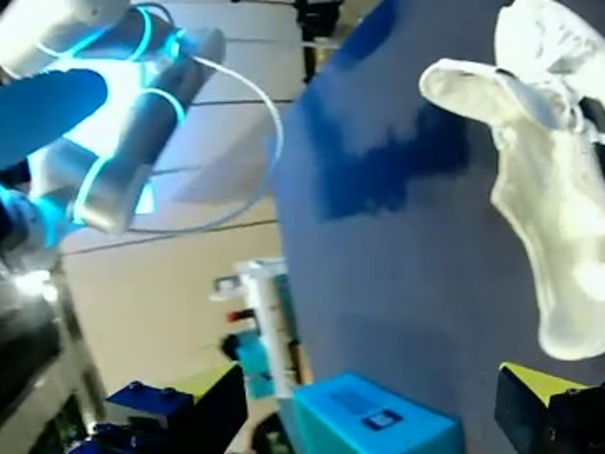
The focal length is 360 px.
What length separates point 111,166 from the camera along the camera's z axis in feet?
1.380

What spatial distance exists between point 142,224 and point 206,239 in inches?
17.27

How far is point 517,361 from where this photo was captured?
1.040 ft

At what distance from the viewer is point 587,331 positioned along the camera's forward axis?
15.5 cm

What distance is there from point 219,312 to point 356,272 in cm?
190.5

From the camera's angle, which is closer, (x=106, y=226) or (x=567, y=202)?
(x=567, y=202)

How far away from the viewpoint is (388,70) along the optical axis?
47.0 centimetres

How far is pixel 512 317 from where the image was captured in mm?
322

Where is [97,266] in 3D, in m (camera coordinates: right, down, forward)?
(-1.359, 0.239, 2.033)

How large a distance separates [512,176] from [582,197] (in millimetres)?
78

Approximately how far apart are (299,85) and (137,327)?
6.578 feet

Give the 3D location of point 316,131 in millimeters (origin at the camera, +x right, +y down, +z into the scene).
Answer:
(26, -201, 725)

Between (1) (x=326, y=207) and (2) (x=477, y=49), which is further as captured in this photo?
(1) (x=326, y=207)

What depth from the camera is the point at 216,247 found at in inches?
90.51

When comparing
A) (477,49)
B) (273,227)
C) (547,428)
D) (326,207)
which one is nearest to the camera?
(547,428)

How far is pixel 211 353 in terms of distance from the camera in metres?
2.352

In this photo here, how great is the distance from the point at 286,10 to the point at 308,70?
21.31 inches

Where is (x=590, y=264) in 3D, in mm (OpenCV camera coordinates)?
(206, 27, 192)

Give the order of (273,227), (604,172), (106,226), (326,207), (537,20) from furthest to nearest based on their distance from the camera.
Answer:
1. (273,227)
2. (326,207)
3. (106,226)
4. (537,20)
5. (604,172)

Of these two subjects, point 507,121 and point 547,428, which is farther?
point 507,121

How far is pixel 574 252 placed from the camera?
0.206 m

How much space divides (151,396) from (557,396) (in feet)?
0.312

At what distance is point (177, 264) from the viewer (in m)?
2.220
